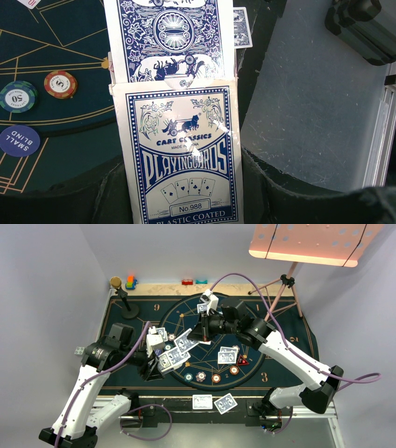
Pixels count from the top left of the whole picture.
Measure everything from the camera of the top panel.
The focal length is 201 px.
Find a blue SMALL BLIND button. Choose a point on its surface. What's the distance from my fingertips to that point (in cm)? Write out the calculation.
Where the fingertips would meet: pixel (190, 146), depth ≈ 14.8 cm
Blue SMALL BLIND button: pixel (20, 140), depth ≈ 28.4 cm
Ahead = object depth - fingertip depth = 28.4 - 14.8 = 13.6 cm
Right of the fingertips ≈ -25.1 cm
Down from the fingertips ≈ 1.4 cm
Straight-line distance = √(ahead² + right² + down²) = √(13.6² + (-25.1)² + 1.4²) = 28.6 cm
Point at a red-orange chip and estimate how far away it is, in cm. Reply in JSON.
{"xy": [60, 83], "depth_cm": 29.7}
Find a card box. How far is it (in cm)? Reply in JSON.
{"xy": [182, 159], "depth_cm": 10.5}
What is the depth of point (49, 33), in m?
0.30
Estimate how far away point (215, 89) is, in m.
0.11
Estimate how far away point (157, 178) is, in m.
0.08
